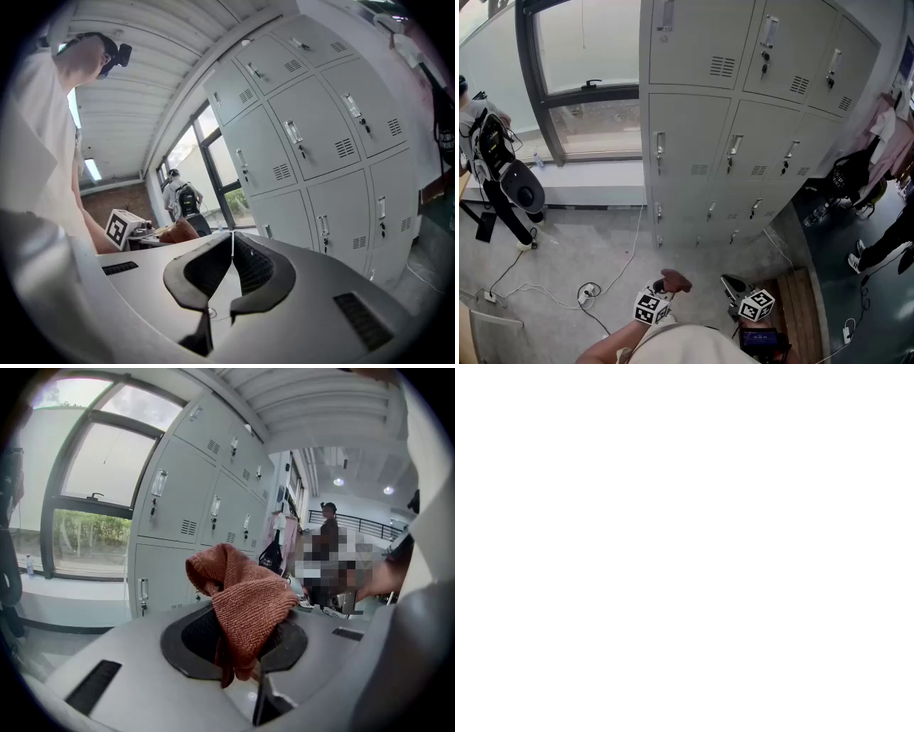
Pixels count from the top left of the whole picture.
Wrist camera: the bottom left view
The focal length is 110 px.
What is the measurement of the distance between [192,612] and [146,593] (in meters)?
0.479

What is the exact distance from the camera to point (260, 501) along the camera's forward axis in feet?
2.636

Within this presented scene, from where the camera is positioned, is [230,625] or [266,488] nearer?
[230,625]

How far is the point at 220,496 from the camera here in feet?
1.759

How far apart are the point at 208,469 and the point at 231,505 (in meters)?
0.234

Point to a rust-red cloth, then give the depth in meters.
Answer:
(241, 598), 0.069 meters

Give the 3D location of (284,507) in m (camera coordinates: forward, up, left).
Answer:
(1.499, 0.655, -0.871)

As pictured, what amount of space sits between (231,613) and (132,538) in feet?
1.431

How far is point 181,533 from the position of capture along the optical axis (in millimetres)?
448

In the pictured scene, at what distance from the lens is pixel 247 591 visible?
2.76 inches

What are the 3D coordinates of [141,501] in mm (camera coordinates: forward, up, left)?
(305, 169, 312)

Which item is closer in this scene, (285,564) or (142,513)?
(142,513)

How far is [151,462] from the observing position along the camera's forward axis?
0.911 ft

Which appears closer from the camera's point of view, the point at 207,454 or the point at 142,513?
the point at 142,513

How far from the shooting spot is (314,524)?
17.215 feet

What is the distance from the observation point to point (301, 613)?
0.066m

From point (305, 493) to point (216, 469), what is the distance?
22.292ft

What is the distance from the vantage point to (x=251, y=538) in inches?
32.81
